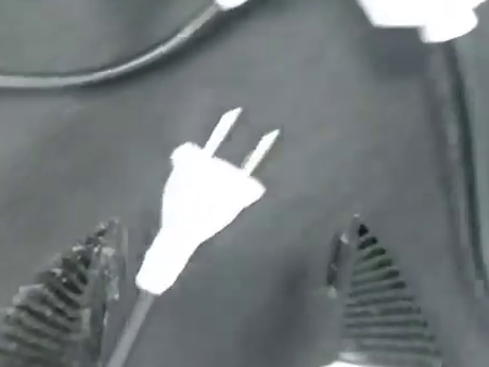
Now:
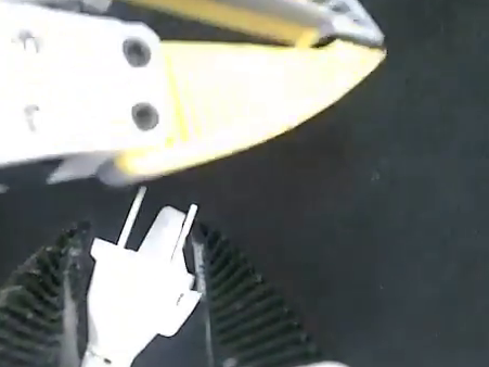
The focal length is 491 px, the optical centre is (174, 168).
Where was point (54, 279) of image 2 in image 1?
on the gripper
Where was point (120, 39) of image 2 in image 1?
moved
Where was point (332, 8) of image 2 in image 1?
out of view
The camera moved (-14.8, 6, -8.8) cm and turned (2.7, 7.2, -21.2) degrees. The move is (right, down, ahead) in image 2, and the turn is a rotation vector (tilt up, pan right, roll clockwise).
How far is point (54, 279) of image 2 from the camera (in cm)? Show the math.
Same point in image 1: it moves with the camera, so can't triangulate
Estimated depth ≈ 10.6 cm
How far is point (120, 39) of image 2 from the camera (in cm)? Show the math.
Same point in image 1: it moved, so can't triangulate
Estimated depth ≈ 7.5 cm
